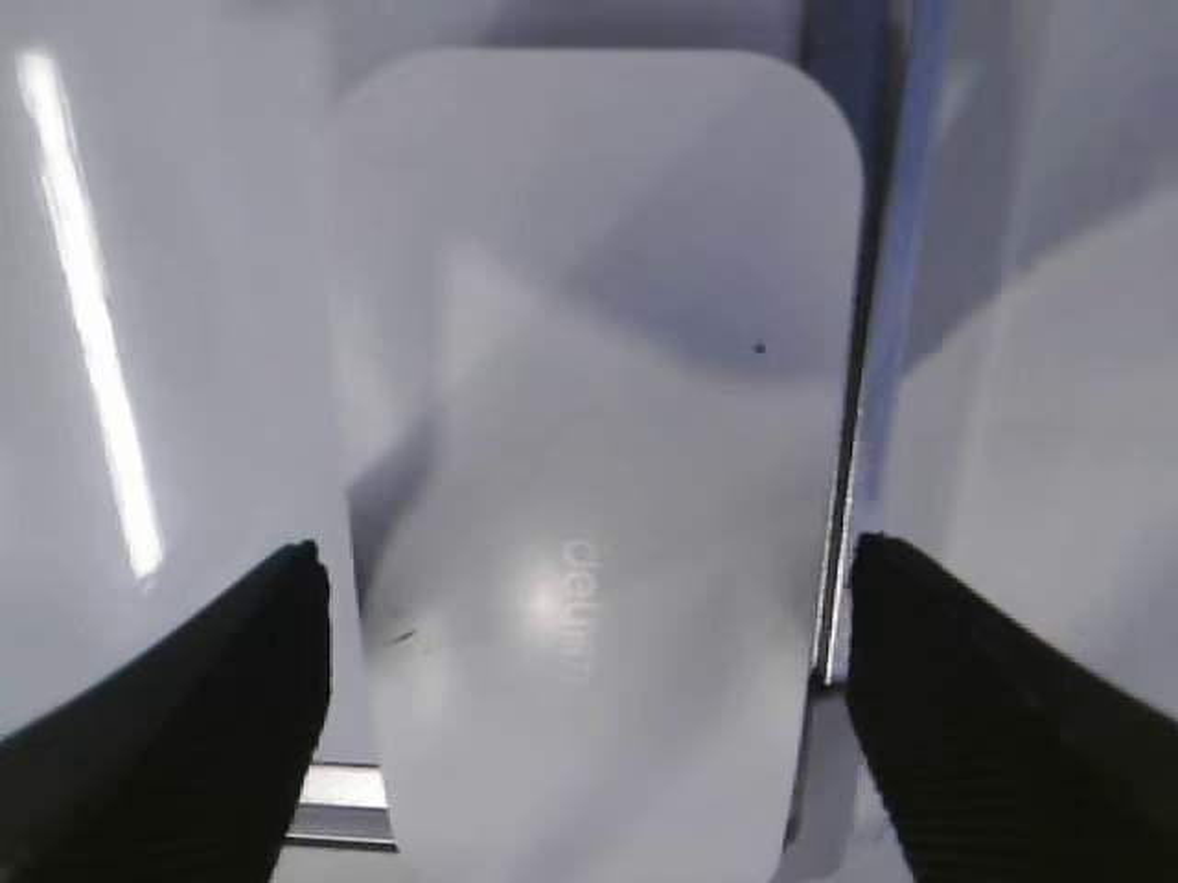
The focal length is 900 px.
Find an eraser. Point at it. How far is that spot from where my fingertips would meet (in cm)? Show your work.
Where the fingertips would meet: pixel (584, 597), depth ~ 12.1 cm
Eraser: pixel (599, 460), depth ~ 11.6 cm
Forward = object depth - fingertip depth = 11.6 - 12.1 = -0.5 cm
Right of the fingertips ~ 0.2 cm
Down from the fingertips ~ -1.9 cm
Distance = sqrt(forward**2 + right**2 + down**2) = sqrt((-0.5)**2 + 0.2**2 + (-1.9)**2) = 2.0 cm
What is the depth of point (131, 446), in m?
0.163
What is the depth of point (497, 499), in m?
0.119
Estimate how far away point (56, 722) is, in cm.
7.9
